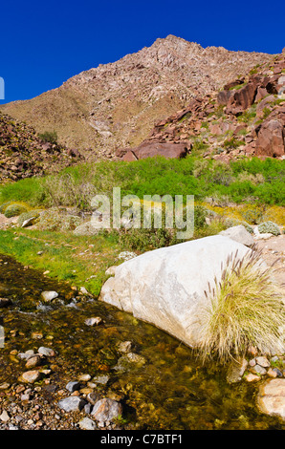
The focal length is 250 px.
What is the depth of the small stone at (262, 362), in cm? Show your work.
Opposite edges: (256, 362), (269, 362)
Actual size ≈ 18.2 cm
Apparent size = 269 - 256 = 13 px
Distance from the camera = focal length × actual size / apparent size = 250 × 18.2 / 13 = 350.0 cm
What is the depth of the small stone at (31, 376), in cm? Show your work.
Opposite edges: (19, 378), (40, 375)
Actual size ≈ 24.6 cm
Apparent size = √((40 - 19)² + (378 - 375)²) = 21 px
Distance from the camera = focal length × actual size / apparent size = 250 × 24.6 / 21 = 292.9 cm
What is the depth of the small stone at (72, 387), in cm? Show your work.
Opposite edges: (65, 386), (80, 386)
Actual size ≈ 16.7 cm
Apparent size = 80 - 65 = 15 px
Distance from the camera = focal length × actual size / apparent size = 250 × 16.7 / 15 = 278.3 cm
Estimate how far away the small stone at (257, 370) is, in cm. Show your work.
Opposite edges: (251, 367), (265, 374)
Actual size ≈ 21.5 cm
Apparent size = √((265 - 251)² + (374 - 367)²) = 16 px
Distance from the camera = focal length × actual size / apparent size = 250 × 21.5 / 16 = 335.9 cm
